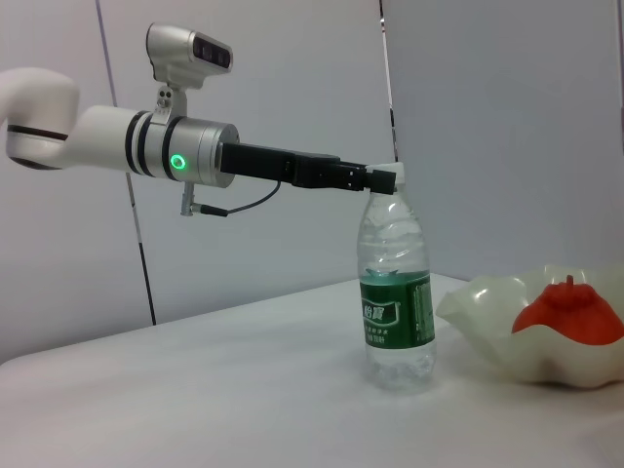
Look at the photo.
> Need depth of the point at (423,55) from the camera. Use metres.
approx. 0.829 m
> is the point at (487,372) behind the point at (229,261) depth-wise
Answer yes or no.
no
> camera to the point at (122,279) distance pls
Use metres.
approx. 0.819 m
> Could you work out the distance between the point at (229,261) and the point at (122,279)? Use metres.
approx. 0.150 m
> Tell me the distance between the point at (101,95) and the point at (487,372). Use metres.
approx. 0.597 m
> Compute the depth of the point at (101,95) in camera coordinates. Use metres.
approx. 0.788 m
